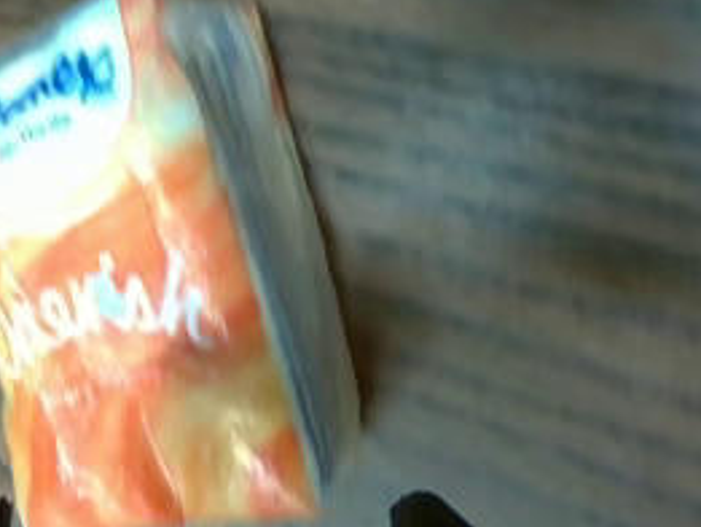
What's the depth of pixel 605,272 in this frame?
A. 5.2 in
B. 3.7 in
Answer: A
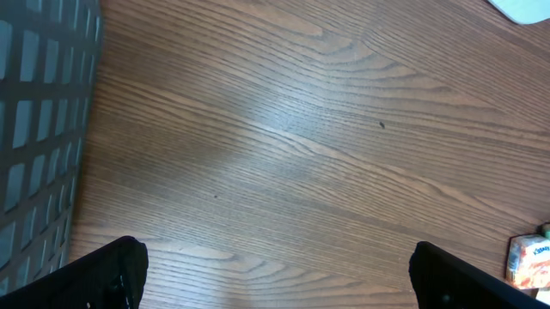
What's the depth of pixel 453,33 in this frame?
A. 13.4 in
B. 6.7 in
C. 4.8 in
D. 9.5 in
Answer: A
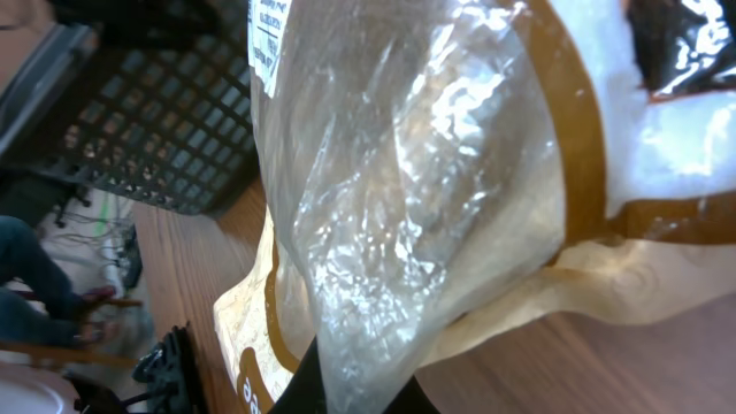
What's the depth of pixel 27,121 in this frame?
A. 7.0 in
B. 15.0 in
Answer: B
